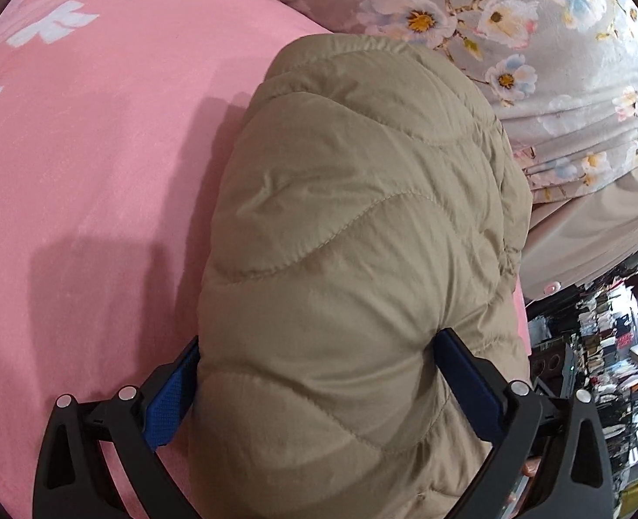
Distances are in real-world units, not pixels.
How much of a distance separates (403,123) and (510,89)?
748mm

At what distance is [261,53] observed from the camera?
255 millimetres

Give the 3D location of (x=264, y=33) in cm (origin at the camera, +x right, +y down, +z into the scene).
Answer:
(-7.7, -31.7, 27.2)

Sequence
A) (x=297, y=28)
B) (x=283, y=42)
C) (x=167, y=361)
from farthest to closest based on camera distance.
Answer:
(x=297, y=28)
(x=283, y=42)
(x=167, y=361)

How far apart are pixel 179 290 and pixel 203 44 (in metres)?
0.27

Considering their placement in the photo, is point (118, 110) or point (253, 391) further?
point (118, 110)

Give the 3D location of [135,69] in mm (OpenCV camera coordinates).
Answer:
(-159, -162, 146)

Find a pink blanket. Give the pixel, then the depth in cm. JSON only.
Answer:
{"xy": [103, 155], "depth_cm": 11.9}

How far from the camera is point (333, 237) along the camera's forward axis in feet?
0.26

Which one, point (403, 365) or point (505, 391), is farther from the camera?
point (403, 365)

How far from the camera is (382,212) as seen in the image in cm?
8.3

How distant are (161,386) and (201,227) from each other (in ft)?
0.34

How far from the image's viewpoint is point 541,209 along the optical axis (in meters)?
0.72

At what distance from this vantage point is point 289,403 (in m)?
0.07

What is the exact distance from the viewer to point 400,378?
8.1 centimetres

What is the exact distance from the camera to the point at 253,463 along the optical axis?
65mm

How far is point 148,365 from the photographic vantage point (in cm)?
10.6

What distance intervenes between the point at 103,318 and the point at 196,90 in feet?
0.64

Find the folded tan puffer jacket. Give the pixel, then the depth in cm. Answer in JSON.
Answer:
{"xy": [364, 233], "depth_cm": 8.1}
